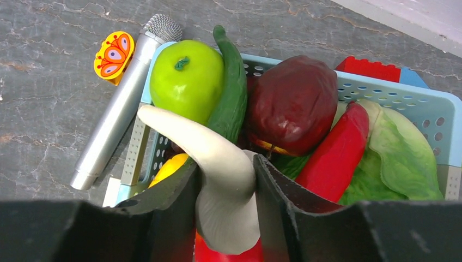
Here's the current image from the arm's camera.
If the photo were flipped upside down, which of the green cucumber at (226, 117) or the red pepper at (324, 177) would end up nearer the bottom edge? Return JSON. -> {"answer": "the green cucumber"}
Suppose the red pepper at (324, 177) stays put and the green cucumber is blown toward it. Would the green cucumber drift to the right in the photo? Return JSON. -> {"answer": "yes"}
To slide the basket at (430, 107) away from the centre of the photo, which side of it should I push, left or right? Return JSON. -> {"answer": "left"}
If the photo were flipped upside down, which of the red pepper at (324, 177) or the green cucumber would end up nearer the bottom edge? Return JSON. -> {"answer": "the green cucumber"}
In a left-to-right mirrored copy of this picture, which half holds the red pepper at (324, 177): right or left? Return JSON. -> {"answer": "left"}
